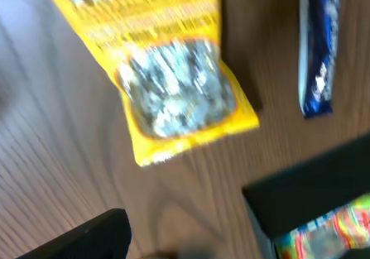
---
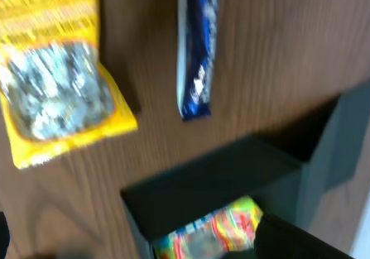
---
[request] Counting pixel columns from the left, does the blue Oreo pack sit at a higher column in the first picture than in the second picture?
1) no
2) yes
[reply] 2) yes
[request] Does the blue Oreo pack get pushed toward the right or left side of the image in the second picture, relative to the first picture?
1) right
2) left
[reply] 2) left
